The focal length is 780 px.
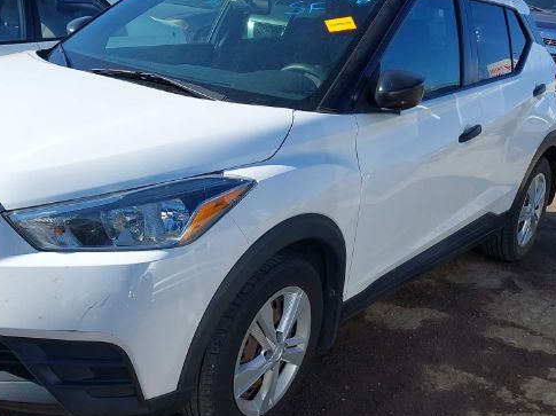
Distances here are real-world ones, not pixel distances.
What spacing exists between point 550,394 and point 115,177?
2501 mm

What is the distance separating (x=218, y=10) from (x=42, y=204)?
1.76m

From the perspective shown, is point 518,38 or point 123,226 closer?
point 123,226

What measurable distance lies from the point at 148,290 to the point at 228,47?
153cm

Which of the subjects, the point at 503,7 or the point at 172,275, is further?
the point at 503,7

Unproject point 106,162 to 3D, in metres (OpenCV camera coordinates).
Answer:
(-0.57, -0.15, 2.53)

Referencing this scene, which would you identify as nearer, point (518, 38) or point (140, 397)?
point (140, 397)

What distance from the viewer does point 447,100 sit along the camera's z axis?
13.1 feet

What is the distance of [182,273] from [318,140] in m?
0.89

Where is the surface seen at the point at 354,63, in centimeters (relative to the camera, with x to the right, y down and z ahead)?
(32, -61, 336)

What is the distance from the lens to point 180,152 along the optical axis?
8.67 feet

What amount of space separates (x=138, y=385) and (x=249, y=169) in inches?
33.2

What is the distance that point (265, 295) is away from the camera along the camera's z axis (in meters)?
2.84

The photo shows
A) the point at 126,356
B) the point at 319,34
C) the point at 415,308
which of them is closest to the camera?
the point at 126,356

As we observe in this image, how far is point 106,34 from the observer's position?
3948 mm

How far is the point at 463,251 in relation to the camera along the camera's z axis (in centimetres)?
460

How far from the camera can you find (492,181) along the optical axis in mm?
4640

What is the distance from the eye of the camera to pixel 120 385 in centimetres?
245

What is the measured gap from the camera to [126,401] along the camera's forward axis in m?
2.48

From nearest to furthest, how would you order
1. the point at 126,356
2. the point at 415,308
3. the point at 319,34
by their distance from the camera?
the point at 126,356 < the point at 319,34 < the point at 415,308

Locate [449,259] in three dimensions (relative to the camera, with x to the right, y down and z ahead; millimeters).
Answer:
(954, 289, 4429)

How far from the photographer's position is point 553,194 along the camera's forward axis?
19.5 feet

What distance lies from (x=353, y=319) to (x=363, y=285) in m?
0.85
